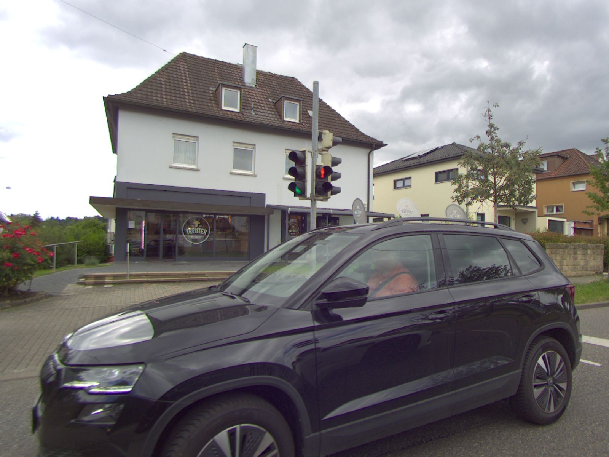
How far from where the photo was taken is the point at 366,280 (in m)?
3.04

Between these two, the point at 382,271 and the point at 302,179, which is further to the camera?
the point at 302,179

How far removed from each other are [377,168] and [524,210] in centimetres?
1121

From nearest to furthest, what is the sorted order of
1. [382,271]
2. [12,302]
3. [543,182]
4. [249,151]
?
1. [382,271]
2. [12,302]
3. [249,151]
4. [543,182]

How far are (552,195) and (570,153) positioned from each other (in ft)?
17.0

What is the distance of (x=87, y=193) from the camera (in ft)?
46.9

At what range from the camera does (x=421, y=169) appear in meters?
27.2

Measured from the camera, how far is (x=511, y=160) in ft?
31.6

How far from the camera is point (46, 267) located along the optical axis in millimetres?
12029

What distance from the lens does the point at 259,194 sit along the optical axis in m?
18.3

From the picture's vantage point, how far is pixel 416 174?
2766 cm

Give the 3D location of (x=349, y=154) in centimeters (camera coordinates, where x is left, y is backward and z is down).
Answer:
(-247, -2048, -390)

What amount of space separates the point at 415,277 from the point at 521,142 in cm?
909

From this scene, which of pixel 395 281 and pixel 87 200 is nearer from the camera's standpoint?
pixel 395 281

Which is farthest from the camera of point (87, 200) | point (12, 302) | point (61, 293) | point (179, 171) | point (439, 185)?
point (439, 185)

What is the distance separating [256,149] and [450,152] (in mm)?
13679

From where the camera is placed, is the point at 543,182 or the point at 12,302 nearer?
the point at 12,302

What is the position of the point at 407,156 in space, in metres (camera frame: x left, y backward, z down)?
(-8.42, -30.34, -5.62)

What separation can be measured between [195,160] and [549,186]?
3081 centimetres

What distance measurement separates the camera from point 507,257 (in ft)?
10.1

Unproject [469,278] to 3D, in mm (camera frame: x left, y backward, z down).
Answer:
(-1233, -2749, 357)

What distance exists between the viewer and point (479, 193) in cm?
931

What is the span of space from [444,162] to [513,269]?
79.5ft
